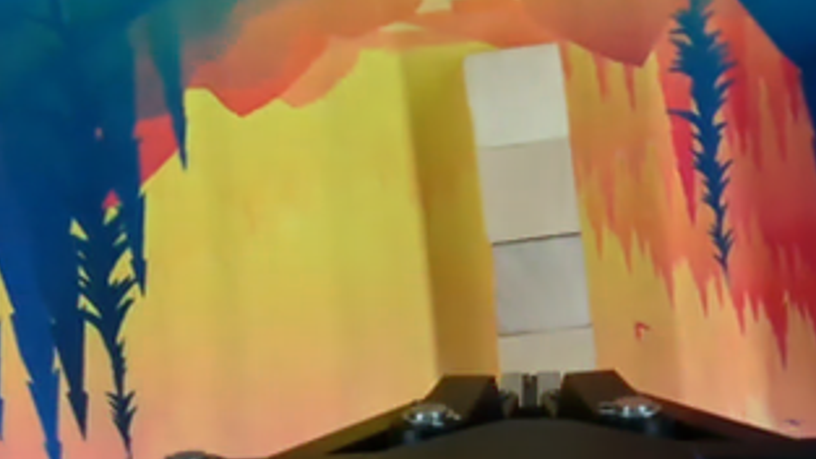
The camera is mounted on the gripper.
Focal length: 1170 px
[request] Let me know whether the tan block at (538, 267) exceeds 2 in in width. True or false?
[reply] False.
